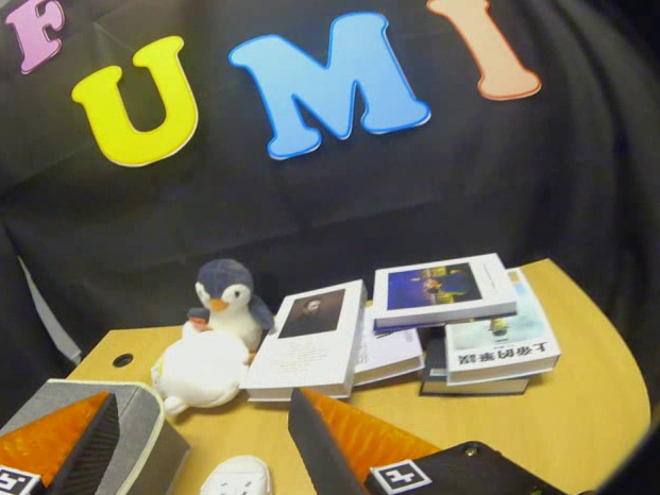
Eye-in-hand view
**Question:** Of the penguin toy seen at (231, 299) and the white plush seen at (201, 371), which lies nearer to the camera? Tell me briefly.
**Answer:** The white plush.

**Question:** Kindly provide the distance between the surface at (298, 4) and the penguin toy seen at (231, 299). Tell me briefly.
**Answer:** Looks like 73.7 cm.

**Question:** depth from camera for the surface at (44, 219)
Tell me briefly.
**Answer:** Around 80.4 cm.

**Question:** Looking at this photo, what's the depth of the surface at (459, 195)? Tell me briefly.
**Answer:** 73.8 cm from the camera.

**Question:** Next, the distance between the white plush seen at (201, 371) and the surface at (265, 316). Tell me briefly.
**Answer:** Close to 16.6 cm.

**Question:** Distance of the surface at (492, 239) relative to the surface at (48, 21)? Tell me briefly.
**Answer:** 140.5 cm

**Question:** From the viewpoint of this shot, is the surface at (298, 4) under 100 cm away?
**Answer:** yes

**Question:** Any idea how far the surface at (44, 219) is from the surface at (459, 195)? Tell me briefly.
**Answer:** Estimated: 115.9 cm.

